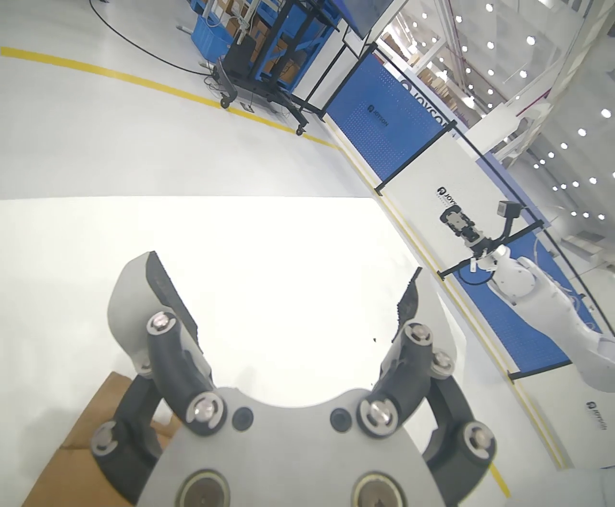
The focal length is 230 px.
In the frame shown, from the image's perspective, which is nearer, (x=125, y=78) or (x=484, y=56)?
(x=125, y=78)

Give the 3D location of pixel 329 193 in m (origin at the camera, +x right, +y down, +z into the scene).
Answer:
(0.351, -0.629, 2.226)

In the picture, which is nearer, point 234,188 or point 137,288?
point 137,288

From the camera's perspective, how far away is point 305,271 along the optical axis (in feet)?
1.307

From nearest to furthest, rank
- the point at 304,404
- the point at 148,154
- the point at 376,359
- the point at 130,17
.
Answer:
the point at 304,404 → the point at 376,359 → the point at 148,154 → the point at 130,17

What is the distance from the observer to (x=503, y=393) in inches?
88.74

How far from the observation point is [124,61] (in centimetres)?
134.3

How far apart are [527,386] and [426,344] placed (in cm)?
415.6

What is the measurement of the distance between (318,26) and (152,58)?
70.46 inches

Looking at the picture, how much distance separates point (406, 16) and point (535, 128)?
3.279 metres

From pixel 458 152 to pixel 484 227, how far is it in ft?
2.998

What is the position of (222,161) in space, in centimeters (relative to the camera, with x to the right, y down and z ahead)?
(-44.2, -60.3, 142.0)

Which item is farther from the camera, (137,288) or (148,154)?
(148,154)

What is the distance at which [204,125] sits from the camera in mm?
1518

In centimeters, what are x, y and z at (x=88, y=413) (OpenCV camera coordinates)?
(-14.3, 10.8, 14.7)

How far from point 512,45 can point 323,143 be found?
14.004ft

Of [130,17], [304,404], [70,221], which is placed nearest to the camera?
[70,221]

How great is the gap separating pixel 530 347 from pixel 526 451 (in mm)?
1167

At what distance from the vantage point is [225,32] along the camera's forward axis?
2255 mm

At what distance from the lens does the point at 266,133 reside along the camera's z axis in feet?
6.762

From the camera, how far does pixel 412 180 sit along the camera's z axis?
9.735 ft

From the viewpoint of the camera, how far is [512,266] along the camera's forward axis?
0.530 meters

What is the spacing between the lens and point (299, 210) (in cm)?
48.6
